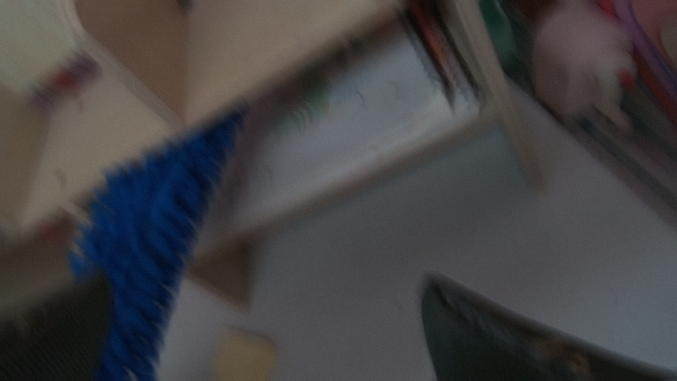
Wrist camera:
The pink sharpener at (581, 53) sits 39.3 cm from the gripper's fingertips.
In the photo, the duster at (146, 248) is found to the left of the gripper.
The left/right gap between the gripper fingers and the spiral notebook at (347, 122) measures 6.2 cm to the right.
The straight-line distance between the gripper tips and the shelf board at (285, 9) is 24.7 cm.
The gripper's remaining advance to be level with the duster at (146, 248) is 11.5 cm.
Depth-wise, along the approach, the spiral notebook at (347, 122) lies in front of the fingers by 24.6 cm.
